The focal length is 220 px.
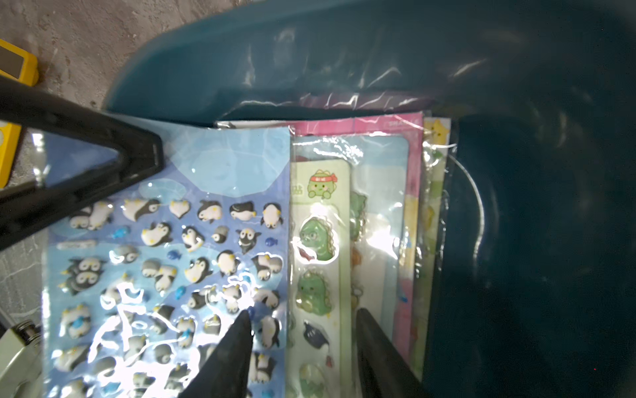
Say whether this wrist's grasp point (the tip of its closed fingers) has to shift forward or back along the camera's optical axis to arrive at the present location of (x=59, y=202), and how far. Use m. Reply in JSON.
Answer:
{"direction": "back", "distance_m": 0.020}

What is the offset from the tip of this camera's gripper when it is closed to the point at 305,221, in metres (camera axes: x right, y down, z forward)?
(-0.001, -0.041, 0.001)

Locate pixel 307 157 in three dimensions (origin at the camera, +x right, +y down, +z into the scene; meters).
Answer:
(0.001, -0.016, 0.096)

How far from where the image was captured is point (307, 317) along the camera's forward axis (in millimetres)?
97

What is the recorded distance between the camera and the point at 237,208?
0.099m

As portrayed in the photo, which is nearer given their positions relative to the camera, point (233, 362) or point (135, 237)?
point (233, 362)

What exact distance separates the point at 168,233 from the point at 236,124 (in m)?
0.056

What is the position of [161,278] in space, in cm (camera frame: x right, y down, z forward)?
(-6.4, 3.4, 10.0)

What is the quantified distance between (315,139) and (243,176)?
0.116 feet

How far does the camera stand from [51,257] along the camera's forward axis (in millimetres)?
97

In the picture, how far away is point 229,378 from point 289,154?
0.076 meters

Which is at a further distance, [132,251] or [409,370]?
[132,251]

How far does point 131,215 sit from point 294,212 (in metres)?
0.073

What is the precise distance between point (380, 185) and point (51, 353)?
15.9cm

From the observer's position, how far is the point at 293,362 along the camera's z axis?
9.8cm

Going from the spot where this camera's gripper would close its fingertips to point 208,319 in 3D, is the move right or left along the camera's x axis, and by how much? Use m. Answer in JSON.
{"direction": "left", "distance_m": 0.044}

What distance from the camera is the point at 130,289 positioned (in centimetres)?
10.0

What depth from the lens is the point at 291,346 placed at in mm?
97

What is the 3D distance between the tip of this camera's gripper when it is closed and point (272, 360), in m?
0.022

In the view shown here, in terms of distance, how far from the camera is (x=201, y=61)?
0.085 metres

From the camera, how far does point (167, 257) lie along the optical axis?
10.0 cm

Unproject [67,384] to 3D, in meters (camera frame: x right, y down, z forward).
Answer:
(-0.105, 0.078, 0.098)

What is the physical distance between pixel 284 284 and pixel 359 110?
0.261 feet

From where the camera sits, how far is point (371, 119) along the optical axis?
92 mm

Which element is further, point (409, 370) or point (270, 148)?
point (270, 148)
